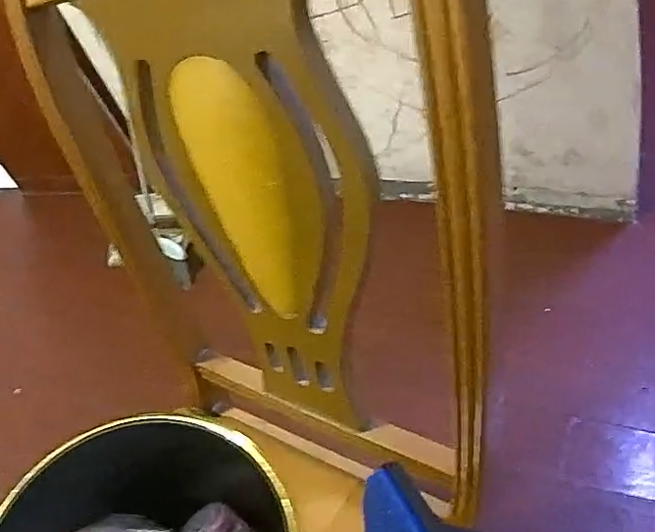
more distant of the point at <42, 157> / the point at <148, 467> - The point at <42, 157>.
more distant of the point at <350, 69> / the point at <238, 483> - The point at <350, 69>.
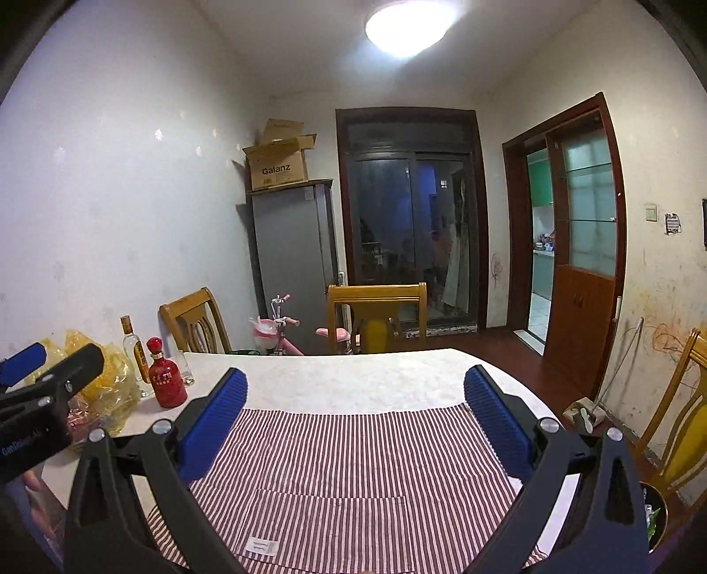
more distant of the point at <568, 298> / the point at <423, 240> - The point at <423, 240>.
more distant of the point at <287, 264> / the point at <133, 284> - The point at <287, 264>.
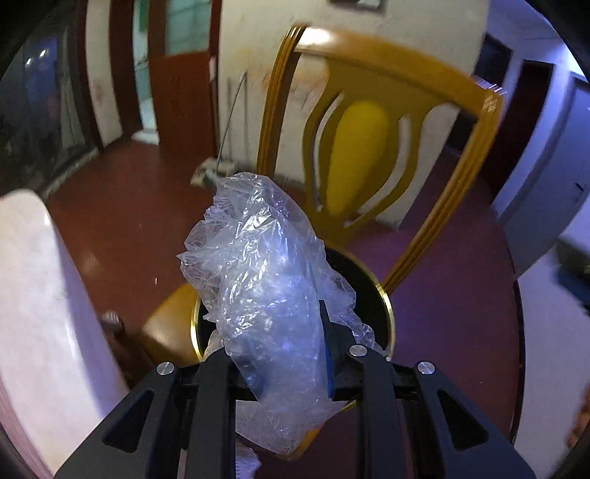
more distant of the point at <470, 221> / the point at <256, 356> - The point at <470, 221>.
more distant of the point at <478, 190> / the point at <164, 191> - The point at <478, 190>.
